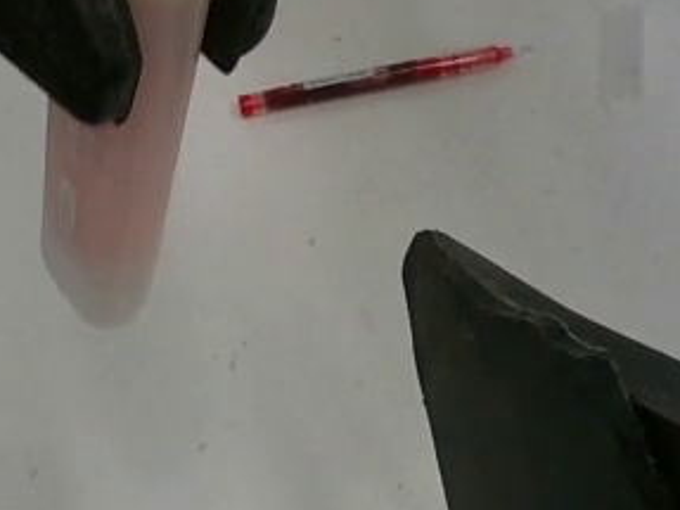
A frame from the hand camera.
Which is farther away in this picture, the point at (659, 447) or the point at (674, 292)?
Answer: The point at (674, 292)
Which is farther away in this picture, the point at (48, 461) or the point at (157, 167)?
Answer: The point at (48, 461)
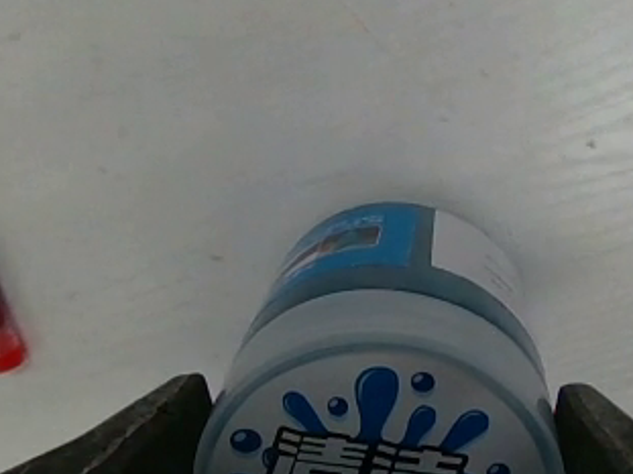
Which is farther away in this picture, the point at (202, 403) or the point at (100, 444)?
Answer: The point at (202, 403)
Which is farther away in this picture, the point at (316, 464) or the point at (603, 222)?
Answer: The point at (603, 222)
